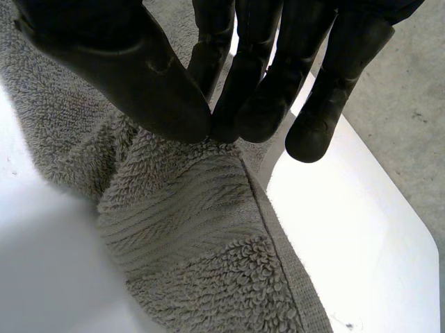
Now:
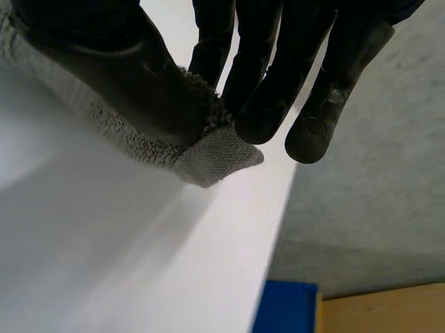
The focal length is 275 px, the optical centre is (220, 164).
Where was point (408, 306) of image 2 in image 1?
out of view
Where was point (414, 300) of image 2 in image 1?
out of view
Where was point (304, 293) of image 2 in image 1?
out of view
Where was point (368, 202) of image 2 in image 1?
out of view
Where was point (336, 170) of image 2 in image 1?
out of view
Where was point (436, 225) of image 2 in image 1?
out of view
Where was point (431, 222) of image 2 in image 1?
out of view
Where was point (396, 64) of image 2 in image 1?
out of view
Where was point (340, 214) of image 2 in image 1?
out of view
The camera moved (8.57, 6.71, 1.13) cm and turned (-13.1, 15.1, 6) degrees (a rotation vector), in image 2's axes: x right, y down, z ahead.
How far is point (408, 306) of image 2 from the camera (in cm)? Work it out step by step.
In image 1: out of view, so can't triangulate
Depth ≈ 83.5 cm
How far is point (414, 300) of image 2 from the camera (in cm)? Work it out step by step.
In image 1: out of view, so can't triangulate
Depth ≈ 83.3 cm
